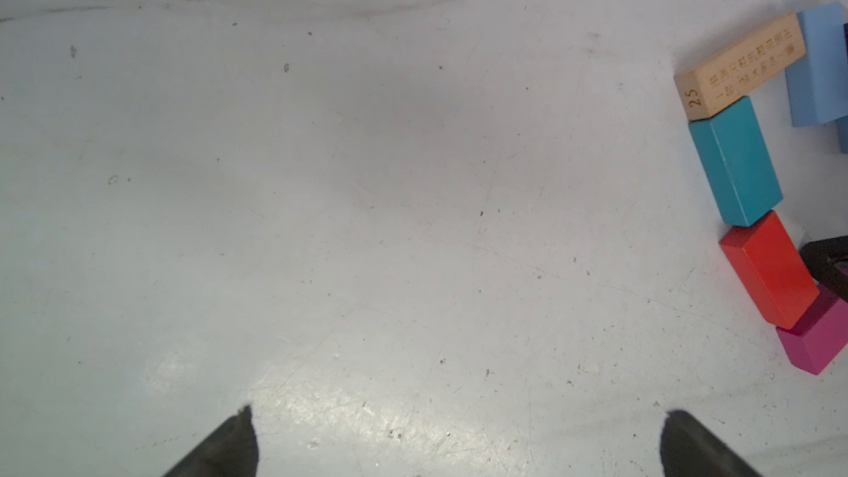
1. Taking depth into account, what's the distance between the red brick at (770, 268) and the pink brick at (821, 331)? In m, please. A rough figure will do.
0.06 m
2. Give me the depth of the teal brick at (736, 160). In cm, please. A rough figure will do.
21 cm
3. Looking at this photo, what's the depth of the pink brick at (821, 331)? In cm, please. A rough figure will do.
24 cm
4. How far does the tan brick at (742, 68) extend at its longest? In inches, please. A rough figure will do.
3 in
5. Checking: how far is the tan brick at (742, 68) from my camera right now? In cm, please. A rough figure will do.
21 cm
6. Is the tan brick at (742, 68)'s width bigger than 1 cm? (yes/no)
yes
